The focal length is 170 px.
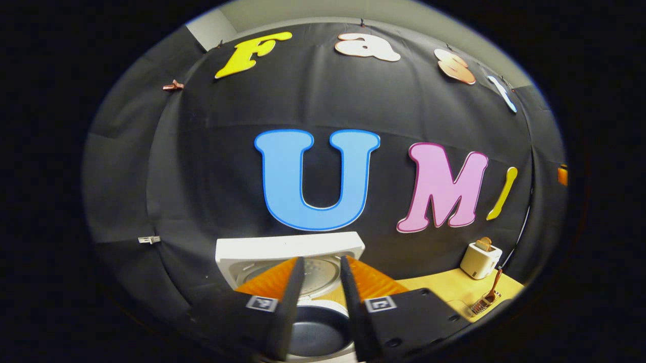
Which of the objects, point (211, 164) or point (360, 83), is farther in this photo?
point (211, 164)

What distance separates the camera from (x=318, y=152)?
41.3 centimetres

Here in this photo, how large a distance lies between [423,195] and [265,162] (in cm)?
46.0

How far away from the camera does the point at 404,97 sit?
0.38 metres

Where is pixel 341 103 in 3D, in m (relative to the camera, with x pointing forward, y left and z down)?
(0.396, -0.049, -0.240)

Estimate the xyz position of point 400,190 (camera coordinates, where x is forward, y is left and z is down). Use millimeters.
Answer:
(411, -213, 27)

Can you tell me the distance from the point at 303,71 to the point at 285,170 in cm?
35.8

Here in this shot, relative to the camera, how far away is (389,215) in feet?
1.39

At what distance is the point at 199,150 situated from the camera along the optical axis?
1.406ft

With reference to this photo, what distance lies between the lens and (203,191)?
454 millimetres

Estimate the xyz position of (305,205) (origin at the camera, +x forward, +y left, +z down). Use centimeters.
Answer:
(42.9, 4.6, 7.3)

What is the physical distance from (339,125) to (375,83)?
0.20 meters

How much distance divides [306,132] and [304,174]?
124 mm

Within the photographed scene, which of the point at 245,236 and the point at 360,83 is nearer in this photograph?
the point at 360,83

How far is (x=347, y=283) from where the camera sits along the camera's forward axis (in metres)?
0.09

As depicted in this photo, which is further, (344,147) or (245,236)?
(245,236)

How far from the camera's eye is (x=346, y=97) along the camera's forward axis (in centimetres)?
39.3

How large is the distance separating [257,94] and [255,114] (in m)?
0.08

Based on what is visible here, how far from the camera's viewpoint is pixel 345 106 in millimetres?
396

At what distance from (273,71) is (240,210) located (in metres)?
0.52

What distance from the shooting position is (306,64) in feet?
1.29
